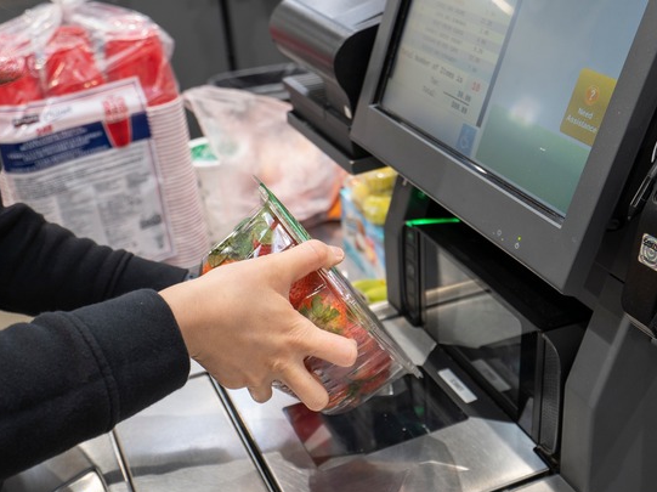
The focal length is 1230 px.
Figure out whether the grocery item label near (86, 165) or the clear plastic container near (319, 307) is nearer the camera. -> clear plastic container
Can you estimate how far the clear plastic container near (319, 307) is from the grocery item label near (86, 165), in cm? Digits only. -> 60.2
